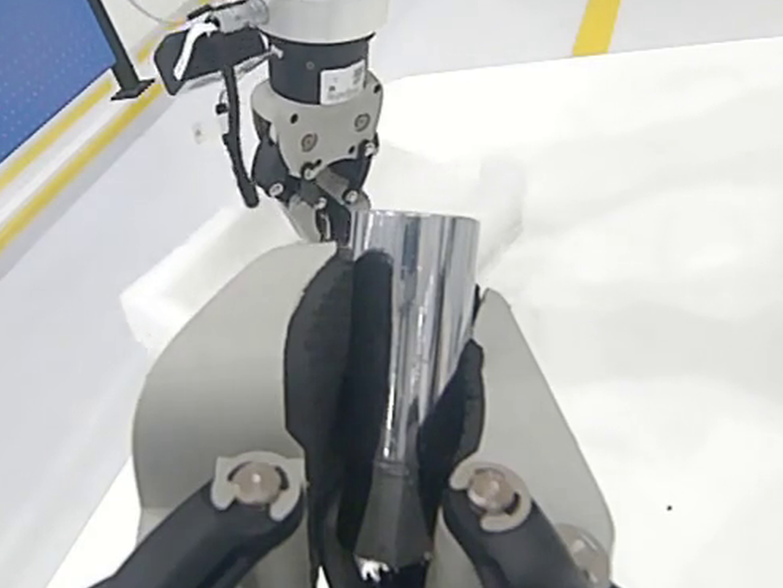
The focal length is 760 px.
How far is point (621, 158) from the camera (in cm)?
58.7
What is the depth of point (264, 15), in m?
0.383
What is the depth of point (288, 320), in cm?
9.6
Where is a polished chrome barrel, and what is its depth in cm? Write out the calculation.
Location: (421, 259)
Edges: (389, 566), (415, 214)
Size in pixels = √((415 - 389)² + (566 - 214)²) = 353 px
Real size ≈ 4.8 cm
Distance from the camera = focal length × real size / size in pixels = 760 × 4.8 / 353 = 10.3 cm
